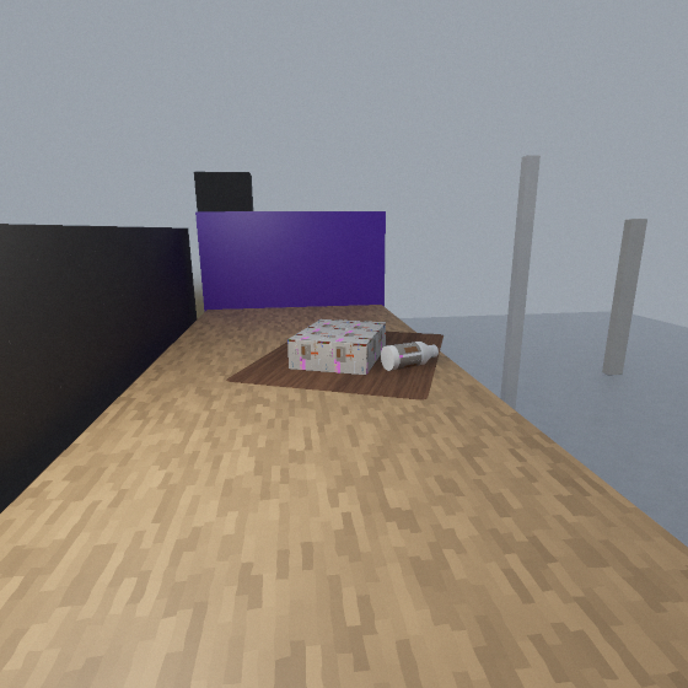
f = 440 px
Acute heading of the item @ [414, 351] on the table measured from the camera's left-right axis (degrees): 27
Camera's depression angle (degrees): 15
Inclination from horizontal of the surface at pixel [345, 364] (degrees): 90
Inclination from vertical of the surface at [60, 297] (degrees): 0
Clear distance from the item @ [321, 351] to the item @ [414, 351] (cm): 1.9
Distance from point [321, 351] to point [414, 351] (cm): 21.2
